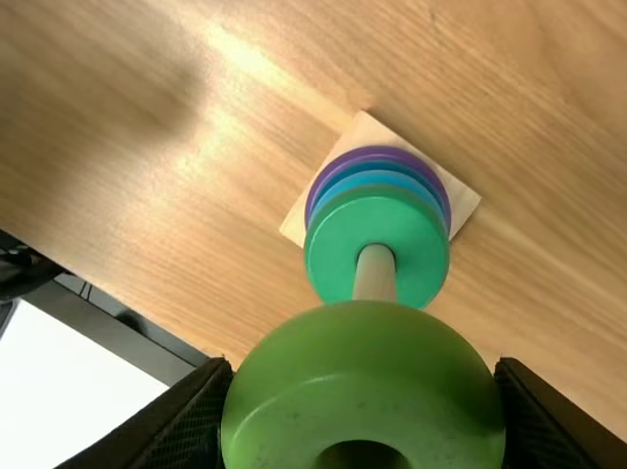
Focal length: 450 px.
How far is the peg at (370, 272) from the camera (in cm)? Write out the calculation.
True size ≈ 1.4 cm
Endpoints: (356, 271), (395, 274)
Size in pixels = √((395 − 356)² + (274 − 271)²) = 39 px
Distance = focal length × true size / size in pixels = 450 × 1.4 / 39 = 16.2 cm
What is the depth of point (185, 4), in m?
0.25
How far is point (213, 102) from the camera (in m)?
0.26
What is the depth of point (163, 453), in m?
0.07
